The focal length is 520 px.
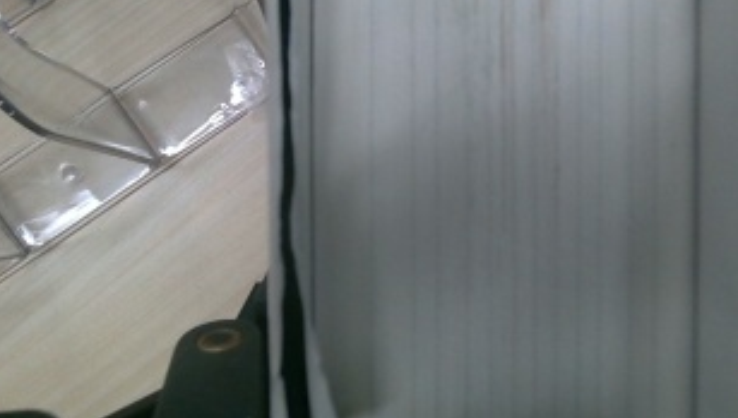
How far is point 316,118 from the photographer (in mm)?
64

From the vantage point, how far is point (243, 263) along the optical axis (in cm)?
27.7

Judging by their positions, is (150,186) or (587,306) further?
(150,186)

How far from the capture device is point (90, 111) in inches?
10.46

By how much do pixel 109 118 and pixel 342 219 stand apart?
24.4 centimetres

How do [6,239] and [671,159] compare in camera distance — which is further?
[6,239]

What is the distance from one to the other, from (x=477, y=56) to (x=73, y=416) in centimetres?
29.4

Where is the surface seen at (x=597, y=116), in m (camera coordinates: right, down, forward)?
(0.027, -0.011, 0.060)

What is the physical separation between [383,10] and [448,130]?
0.016 m

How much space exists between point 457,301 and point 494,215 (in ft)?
0.037

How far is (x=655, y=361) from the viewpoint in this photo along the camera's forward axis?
0.198ft

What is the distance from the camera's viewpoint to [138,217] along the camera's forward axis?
10.70 inches

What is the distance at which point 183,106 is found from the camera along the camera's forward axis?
0.896 feet

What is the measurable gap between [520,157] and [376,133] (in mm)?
17

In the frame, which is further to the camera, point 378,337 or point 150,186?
point 150,186

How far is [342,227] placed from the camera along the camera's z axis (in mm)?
64

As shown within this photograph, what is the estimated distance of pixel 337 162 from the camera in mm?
63

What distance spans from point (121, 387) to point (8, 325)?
6.4 cm

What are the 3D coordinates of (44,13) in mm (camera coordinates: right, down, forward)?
(-162, -98, 267)

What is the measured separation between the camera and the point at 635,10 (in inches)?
2.34

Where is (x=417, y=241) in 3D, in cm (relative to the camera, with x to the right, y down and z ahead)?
(0.6, 0.4, 6.3)
